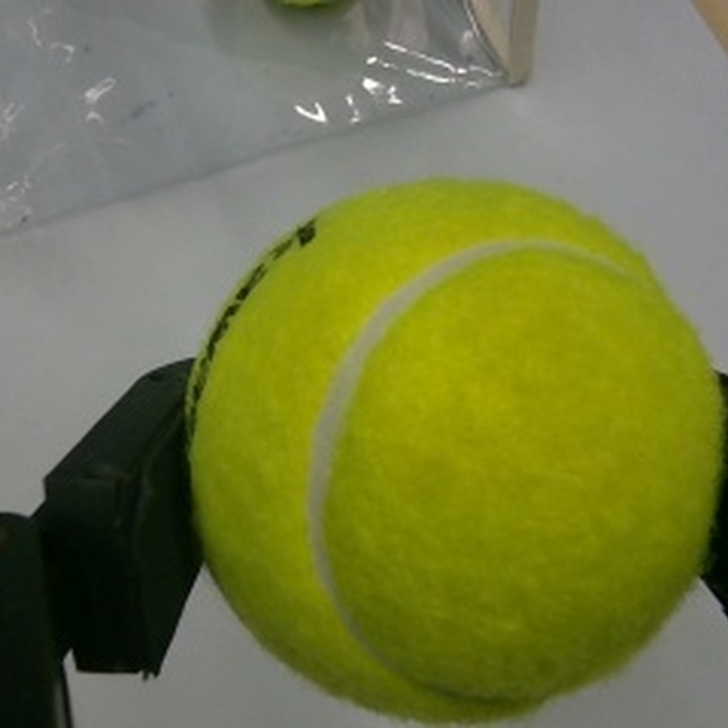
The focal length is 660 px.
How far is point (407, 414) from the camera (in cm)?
6.0
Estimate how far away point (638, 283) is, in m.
0.072
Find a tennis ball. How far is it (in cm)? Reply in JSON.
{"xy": [456, 401], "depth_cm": 6.0}
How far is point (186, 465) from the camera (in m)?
0.082
